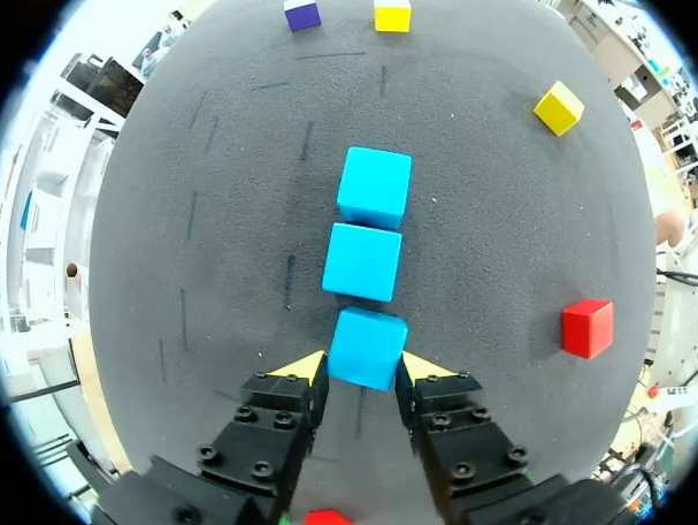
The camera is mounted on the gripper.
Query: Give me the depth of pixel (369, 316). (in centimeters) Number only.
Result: 10.1
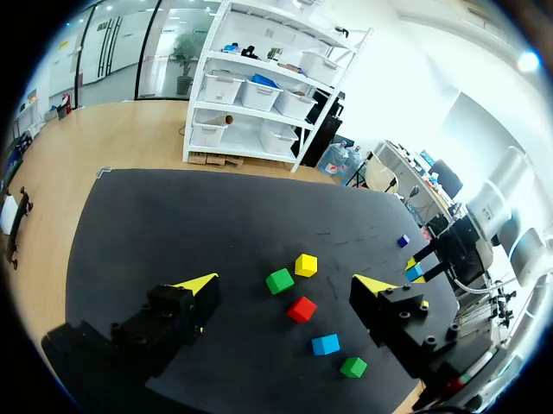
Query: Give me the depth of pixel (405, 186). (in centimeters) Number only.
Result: 274.6
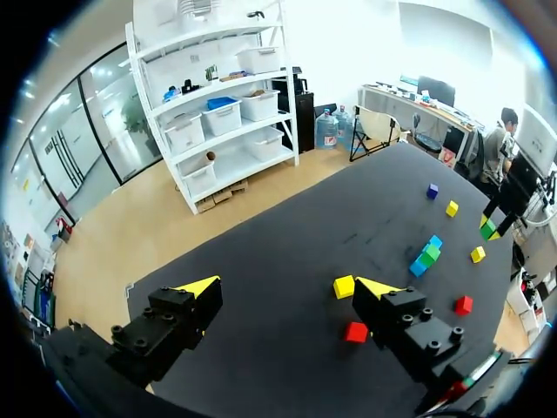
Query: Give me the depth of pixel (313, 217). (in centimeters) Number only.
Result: 42.3
